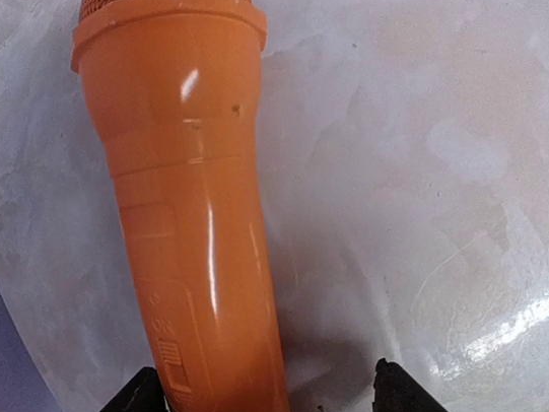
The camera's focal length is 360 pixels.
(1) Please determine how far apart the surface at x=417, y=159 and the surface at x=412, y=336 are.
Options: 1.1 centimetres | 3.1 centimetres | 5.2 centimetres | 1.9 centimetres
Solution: 5.2 centimetres
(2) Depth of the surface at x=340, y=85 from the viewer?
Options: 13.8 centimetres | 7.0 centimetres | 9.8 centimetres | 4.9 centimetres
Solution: 9.8 centimetres
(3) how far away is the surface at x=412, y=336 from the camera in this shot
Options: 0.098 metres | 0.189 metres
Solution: 0.098 metres
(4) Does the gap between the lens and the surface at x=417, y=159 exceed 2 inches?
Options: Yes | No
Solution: Yes
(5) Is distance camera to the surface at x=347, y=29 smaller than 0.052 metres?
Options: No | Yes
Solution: No
